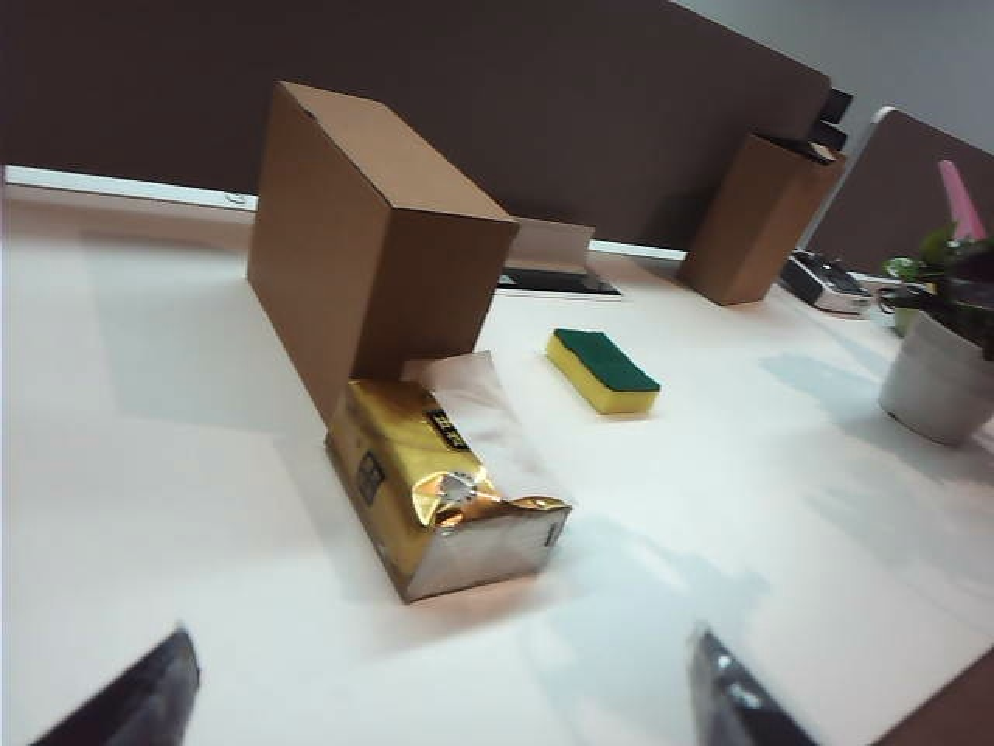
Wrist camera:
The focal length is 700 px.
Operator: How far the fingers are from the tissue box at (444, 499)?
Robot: The tissue box is located 11.3 in from the end effector's fingertips.
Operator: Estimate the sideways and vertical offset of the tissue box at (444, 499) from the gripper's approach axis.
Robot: In the gripper's own frame, pointing the fingers straight at the tissue box at (444, 499) calls for a shift of 1.1 in to the left and 6.4 in down.
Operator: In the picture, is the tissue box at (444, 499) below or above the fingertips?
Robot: The tissue box at (444, 499) appears above the fingertips in the picture.
